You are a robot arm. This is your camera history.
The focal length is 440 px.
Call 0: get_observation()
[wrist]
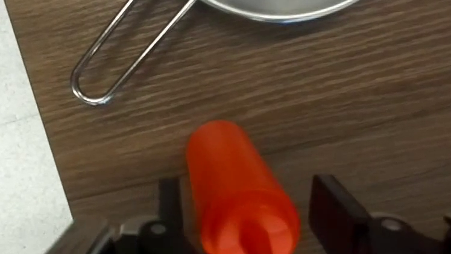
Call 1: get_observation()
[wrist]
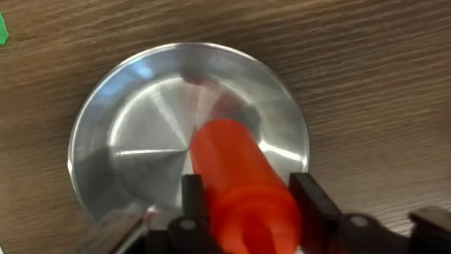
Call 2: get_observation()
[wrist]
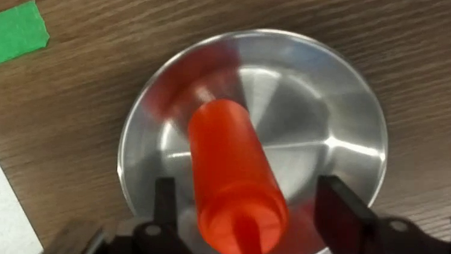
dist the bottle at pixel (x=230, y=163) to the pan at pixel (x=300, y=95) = 3 inches.
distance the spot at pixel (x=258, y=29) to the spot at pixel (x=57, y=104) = 5 inches.
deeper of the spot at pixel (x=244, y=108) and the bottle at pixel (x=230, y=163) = The spot at pixel (x=244, y=108).
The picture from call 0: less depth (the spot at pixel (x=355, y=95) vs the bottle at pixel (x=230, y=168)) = The bottle at pixel (x=230, y=168).
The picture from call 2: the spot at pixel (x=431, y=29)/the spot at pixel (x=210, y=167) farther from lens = The spot at pixel (x=431, y=29).
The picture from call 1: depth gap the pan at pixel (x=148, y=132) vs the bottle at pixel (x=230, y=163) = 3 inches.
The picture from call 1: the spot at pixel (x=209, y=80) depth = 10 inches.
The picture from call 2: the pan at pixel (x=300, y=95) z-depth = 9 inches.
